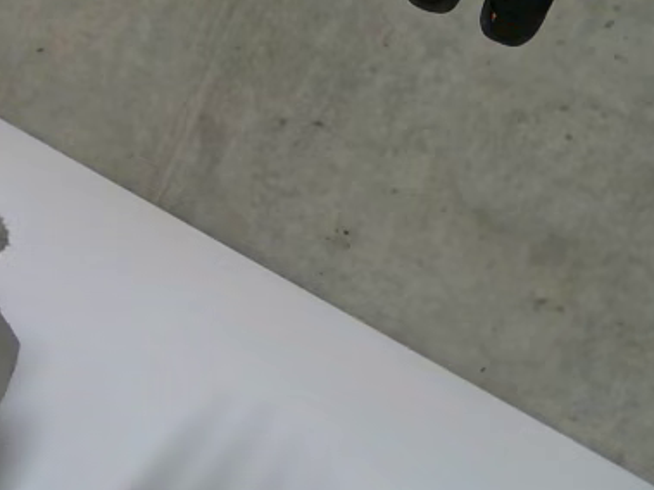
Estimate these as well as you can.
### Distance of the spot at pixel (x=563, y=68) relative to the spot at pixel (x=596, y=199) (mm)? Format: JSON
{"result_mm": 128}

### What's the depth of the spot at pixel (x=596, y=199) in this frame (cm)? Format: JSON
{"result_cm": 67.8}

